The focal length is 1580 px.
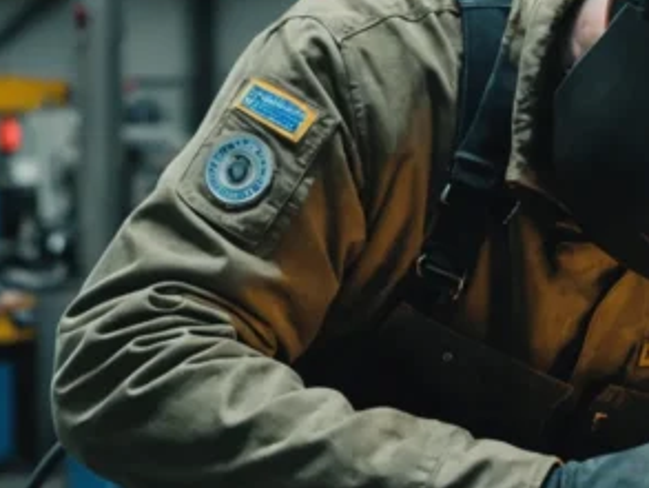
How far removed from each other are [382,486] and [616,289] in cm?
37

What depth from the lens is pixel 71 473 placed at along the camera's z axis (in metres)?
4.17

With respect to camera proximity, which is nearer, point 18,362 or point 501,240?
point 501,240

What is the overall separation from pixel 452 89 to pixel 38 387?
3282 millimetres

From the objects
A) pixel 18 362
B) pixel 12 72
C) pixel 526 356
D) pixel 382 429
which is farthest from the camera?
pixel 12 72

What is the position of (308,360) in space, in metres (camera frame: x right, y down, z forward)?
(-0.01, 0.11, 1.52)

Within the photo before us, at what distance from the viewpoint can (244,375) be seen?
1.22 m

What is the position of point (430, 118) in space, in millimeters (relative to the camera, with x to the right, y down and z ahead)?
(94, -111, 1402)

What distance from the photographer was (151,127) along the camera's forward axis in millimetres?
7150

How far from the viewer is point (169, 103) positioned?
13.3 meters

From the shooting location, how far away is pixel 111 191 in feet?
15.7

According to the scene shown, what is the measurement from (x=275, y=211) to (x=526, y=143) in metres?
0.22

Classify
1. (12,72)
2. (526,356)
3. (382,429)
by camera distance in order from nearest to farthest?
(382,429) → (526,356) → (12,72)

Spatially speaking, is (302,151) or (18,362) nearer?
(302,151)

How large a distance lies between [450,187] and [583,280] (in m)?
0.17

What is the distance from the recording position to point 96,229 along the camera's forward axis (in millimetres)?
4778

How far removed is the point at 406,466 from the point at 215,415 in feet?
0.49

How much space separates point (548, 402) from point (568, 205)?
26 centimetres

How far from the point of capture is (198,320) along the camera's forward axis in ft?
4.13

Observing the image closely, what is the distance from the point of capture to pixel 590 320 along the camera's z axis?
1.45 metres

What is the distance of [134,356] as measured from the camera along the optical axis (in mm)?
1233

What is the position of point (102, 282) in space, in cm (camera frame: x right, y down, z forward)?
(-18, 3, 129)
